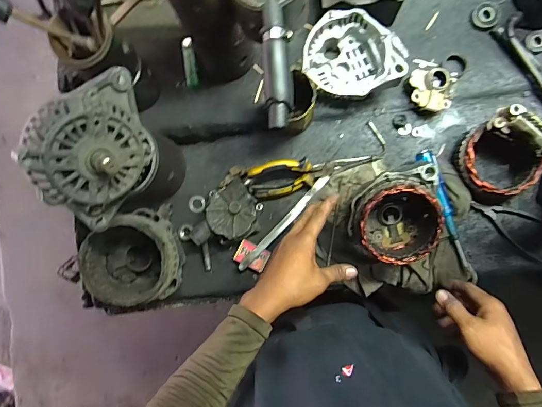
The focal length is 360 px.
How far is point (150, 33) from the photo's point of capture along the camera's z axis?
63.6 centimetres

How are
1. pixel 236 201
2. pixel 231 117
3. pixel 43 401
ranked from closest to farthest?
1. pixel 236 201
2. pixel 231 117
3. pixel 43 401

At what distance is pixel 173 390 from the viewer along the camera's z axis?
0.39m

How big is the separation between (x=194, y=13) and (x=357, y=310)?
0.49 meters

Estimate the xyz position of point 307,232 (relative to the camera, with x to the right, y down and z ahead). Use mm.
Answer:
(49, 39, 461)

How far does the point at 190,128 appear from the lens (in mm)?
640

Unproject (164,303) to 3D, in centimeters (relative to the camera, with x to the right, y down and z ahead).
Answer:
(-19.2, 18.1, 64.4)

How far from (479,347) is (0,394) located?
195.2 cm

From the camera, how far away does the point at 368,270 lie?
1.856 ft

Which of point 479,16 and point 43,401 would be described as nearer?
point 479,16

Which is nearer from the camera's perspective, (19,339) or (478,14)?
(478,14)

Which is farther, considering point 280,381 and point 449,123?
point 449,123

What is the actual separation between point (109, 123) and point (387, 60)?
392mm

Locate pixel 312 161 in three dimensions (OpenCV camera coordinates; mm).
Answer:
(73, -70, 608)

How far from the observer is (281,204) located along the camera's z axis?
0.61 metres

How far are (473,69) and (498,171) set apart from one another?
17.6 cm

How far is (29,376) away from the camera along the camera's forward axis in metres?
1.57

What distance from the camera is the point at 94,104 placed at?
41.6cm

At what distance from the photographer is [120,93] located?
45.0 centimetres

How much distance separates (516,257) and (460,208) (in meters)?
0.13

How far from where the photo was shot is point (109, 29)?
0.47 metres

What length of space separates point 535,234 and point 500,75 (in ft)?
0.88

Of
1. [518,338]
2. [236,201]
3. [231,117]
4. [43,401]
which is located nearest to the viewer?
[518,338]
